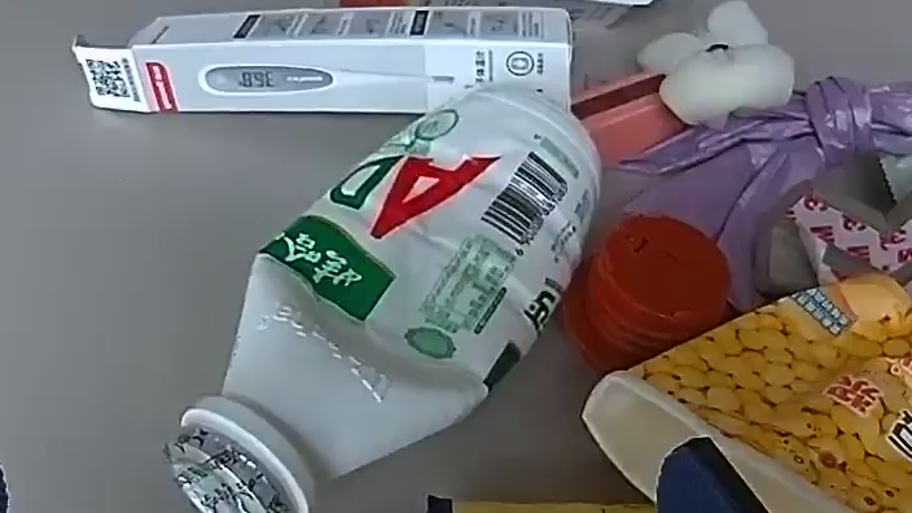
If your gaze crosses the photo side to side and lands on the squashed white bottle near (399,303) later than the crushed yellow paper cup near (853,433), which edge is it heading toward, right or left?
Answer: left
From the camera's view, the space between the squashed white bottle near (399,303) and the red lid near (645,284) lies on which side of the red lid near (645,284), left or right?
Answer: left
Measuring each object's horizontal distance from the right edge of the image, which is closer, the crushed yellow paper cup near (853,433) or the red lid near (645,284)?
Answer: the crushed yellow paper cup
